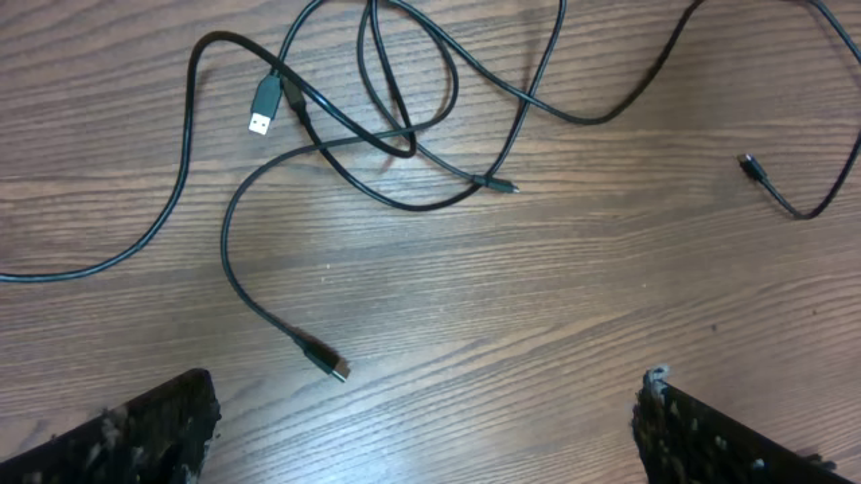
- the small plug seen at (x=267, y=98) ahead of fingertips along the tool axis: 24.8 centimetres.
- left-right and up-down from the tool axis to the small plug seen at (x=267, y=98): 11.6 centimetres to the left; 2.8 centimetres up.
